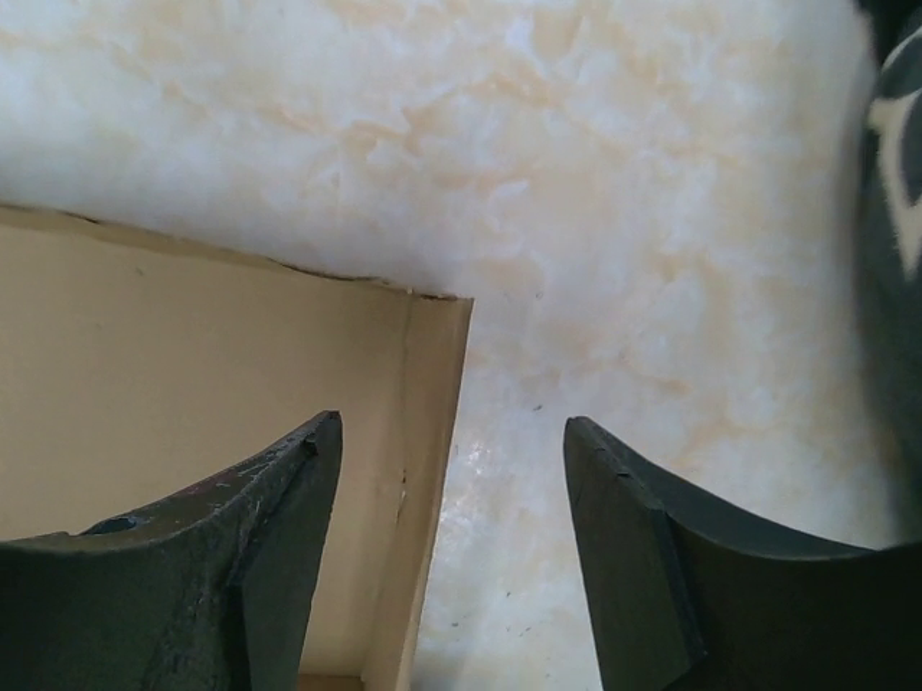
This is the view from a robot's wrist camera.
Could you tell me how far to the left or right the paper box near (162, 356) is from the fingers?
118 millimeters left.
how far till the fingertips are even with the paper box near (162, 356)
65 millimeters.
